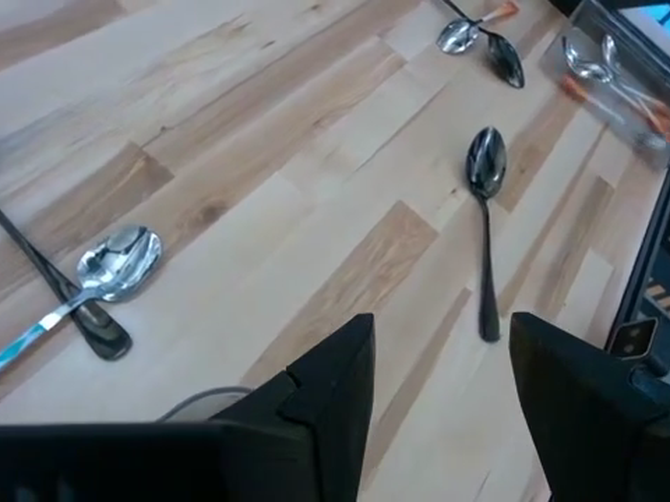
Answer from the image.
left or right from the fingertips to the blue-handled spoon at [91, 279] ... left
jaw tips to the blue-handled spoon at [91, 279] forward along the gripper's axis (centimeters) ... 15
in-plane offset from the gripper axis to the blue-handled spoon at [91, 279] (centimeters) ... 20 to the left and 5 down
